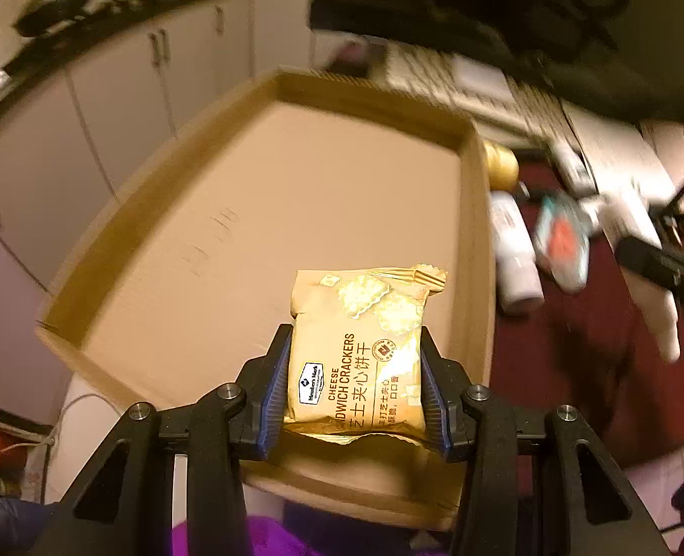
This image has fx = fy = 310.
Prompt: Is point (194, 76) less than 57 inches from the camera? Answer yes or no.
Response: yes

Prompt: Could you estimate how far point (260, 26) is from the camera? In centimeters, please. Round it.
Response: 119 centimeters

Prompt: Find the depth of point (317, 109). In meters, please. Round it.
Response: 0.27 meters

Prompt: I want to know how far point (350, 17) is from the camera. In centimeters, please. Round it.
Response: 30 centimeters

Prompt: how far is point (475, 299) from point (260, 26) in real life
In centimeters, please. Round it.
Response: 177 centimeters

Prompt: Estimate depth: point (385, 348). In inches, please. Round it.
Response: 4 inches

